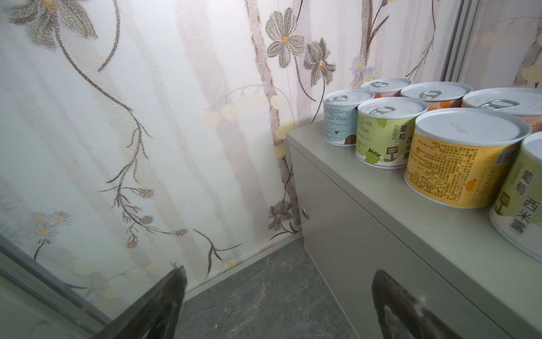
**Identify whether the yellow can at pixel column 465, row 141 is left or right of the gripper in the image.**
Right.

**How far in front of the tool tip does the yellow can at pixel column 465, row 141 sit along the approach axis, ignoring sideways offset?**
Approximately 7.6 cm.

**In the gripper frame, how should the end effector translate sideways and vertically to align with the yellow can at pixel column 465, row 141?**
14.8 cm to the right and 3.8 cm up.

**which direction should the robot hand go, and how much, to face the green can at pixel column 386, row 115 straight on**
12.5 cm to the right and 4.1 cm up.

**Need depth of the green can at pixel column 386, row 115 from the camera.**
Approximately 21.0 cm.

